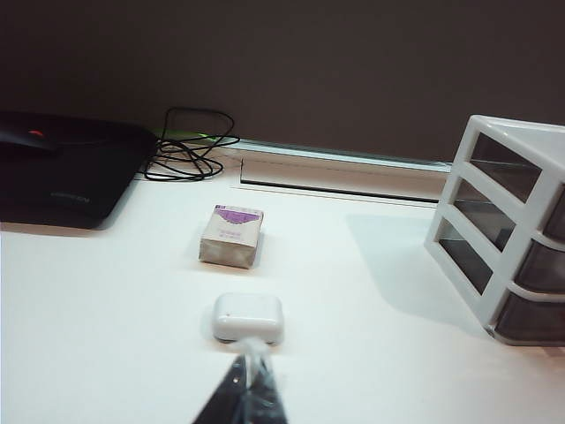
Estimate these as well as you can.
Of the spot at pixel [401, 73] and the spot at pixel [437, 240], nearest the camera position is the spot at pixel [437, 240].
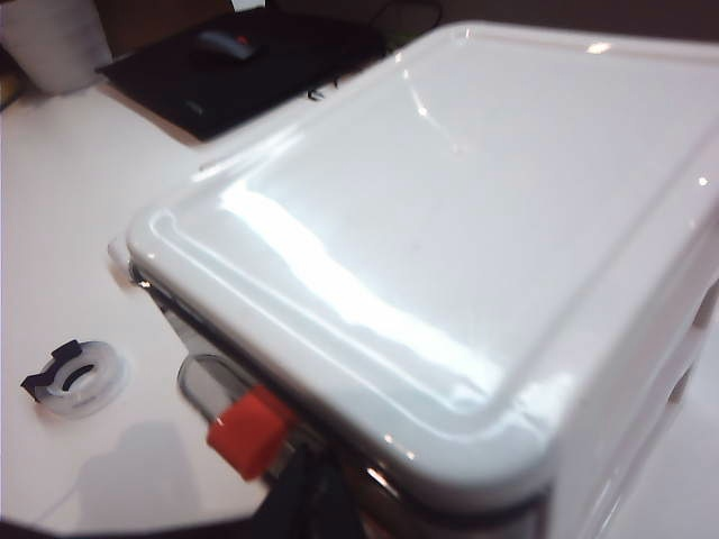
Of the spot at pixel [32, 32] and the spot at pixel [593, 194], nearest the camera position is the spot at pixel [593, 194].
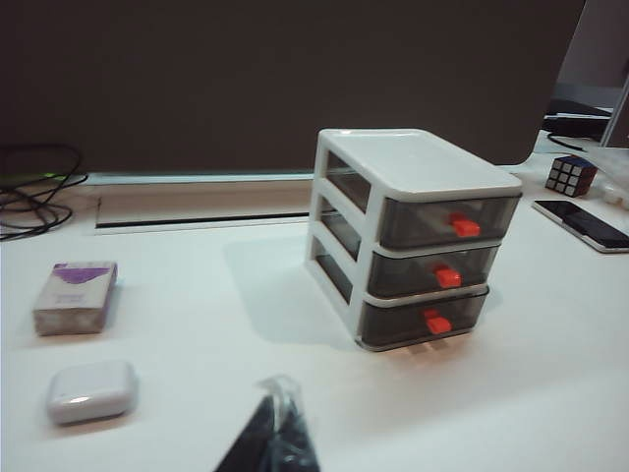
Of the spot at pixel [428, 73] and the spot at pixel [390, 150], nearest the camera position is the spot at pixel [390, 150].
